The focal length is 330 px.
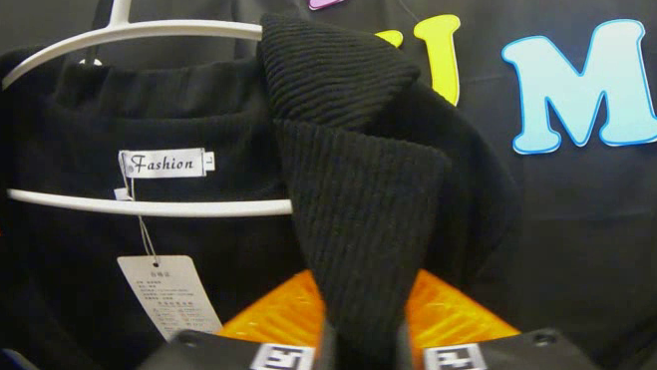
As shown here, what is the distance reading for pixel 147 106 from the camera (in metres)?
0.143

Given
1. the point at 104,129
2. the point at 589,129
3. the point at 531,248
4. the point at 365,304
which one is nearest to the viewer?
the point at 365,304

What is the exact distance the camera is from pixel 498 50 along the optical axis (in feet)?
1.885

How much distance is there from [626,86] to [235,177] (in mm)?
698

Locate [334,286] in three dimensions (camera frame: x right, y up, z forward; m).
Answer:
(0.001, -0.040, 0.105)

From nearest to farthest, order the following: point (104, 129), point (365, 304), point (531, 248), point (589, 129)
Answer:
1. point (365, 304)
2. point (104, 129)
3. point (589, 129)
4. point (531, 248)

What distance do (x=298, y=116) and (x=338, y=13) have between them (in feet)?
3.023

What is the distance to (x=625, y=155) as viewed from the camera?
1.370ft

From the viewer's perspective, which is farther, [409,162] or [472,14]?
[472,14]

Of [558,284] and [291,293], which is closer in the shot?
[291,293]

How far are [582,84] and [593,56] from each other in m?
0.077

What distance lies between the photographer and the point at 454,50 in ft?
2.119

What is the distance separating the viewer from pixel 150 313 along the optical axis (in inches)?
6.72

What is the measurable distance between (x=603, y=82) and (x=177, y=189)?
71.1 cm

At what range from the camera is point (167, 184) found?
14.5cm

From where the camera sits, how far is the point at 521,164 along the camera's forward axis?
572 mm

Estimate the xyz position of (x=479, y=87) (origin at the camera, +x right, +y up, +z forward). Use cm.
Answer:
(33.5, 23.8, 61.9)

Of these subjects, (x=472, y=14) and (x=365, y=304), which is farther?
(x=472, y=14)

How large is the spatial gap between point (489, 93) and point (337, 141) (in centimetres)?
64.2

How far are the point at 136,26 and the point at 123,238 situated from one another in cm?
13.0

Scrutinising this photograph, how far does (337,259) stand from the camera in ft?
0.349

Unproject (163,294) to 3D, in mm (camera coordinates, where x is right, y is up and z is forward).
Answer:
(-103, -82, 168)

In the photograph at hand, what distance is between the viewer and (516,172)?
58.2 cm
